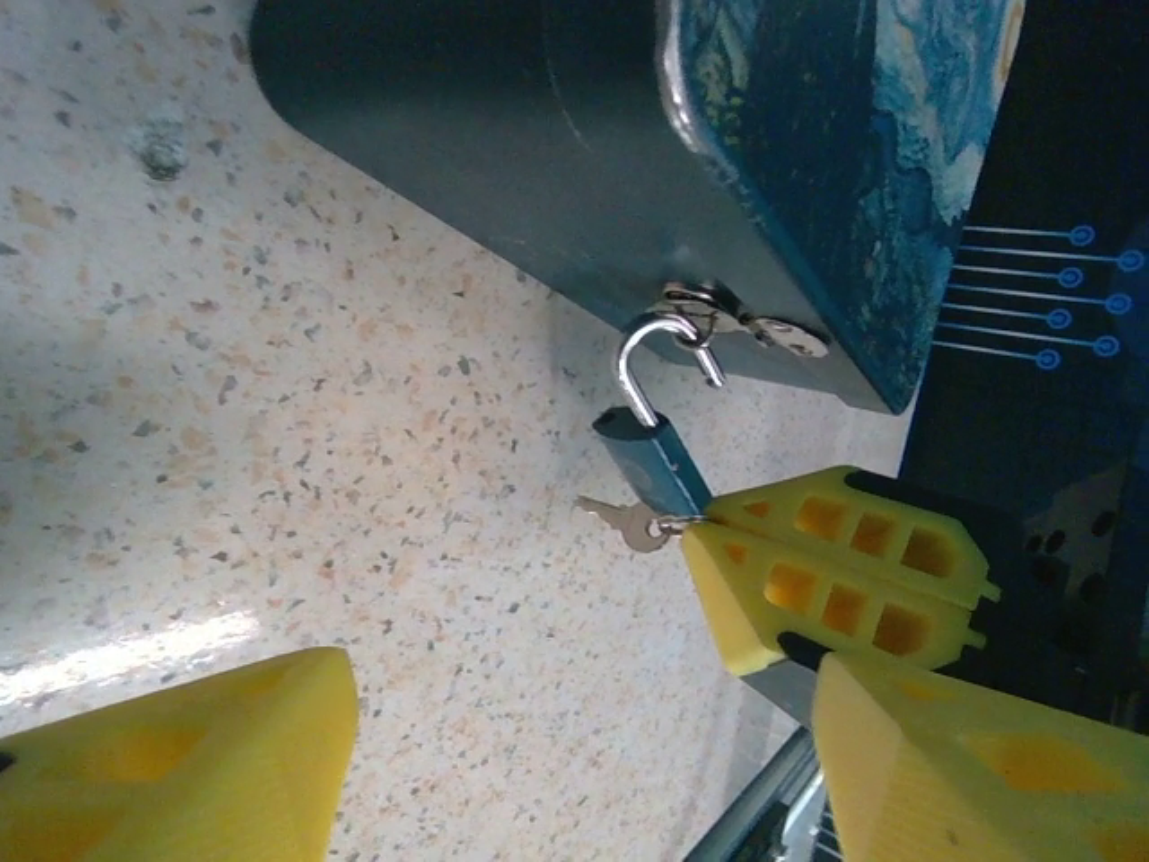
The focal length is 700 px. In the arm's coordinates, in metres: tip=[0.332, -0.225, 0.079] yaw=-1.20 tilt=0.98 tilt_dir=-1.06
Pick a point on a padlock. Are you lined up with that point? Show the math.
Padlock: pixel (640, 439)
Spot straight below the gripper: (286, 542)
Gap right in the image: about 0.065 m
Gap up in the image: about 0.008 m
Image right, in the arm's axes = (cos(yaw), sin(yaw)) = (cos(-1.20), sin(-1.20)) = (0.362, -0.932)
Image up, in the arm's axes = (-sin(yaw), cos(yaw)) = (0.932, 0.362)
Move = gap right * image right + gap up * image up = 0.065 * (0.362, -0.932) + 0.008 * (0.932, 0.362) = (0.031, -0.058) m
New position = tip + move = (0.332, -0.225) + (0.031, -0.058) = (0.363, -0.283) m
Distance to move = sqrt(0.031^2 + (-0.058)^2) = 0.066 m
Lined up (within 0.02 m)? 0.066 >= 0.02, so no
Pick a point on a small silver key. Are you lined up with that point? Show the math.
Small silver key: pixel (636, 519)
Spot straight below the gripper: (286, 542)
Gap right in the image: about 0.078 m
Gap up in the image: about -0.021 m (measured parallel to the ground, though from here the point appears above the landing spot)
Image right, in the arm's axes = (cos(yaw), sin(yaw)) = (cos(-1.20), sin(-1.20)) = (0.362, -0.932)
Image up, in the arm's axes = (-sin(yaw), cos(yaw)) = (0.932, 0.362)
Move = gap right * image right + gap up * image up = 0.078 * (0.362, -0.932) + (-0.021) * (0.932, 0.362) = (0.009, -0.080) m
New position = tip + move = (0.332, -0.225) + (0.009, -0.080) = (0.341, -0.305) m
Distance to move = sqrt(0.009^2 + (-0.080)^2) = 0.081 m
Lined up (within 0.02 m)? 0.081 >= 0.02, so no
